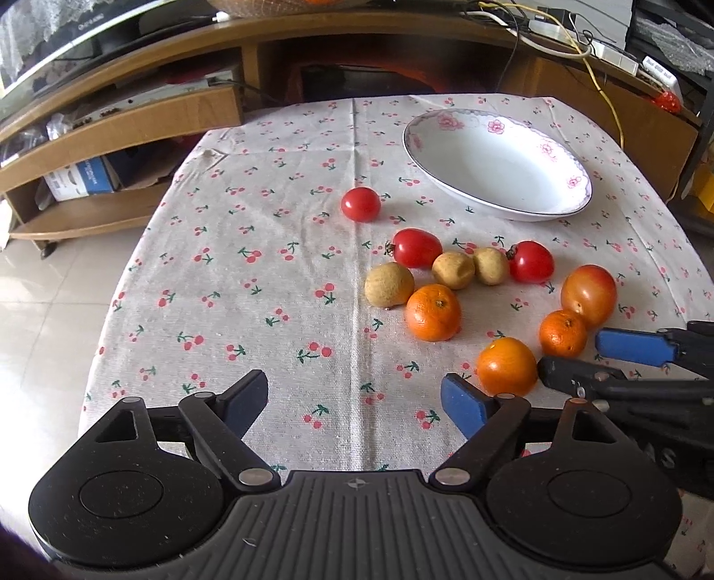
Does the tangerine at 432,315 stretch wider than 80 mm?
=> no
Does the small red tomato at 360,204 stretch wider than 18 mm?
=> yes
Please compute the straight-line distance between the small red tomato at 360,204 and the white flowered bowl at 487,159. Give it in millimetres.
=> Somewhere around 160 mm.
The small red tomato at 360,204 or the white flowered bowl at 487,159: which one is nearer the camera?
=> The small red tomato sits closer.
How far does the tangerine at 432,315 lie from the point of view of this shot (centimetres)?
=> That's 17.7 cm.
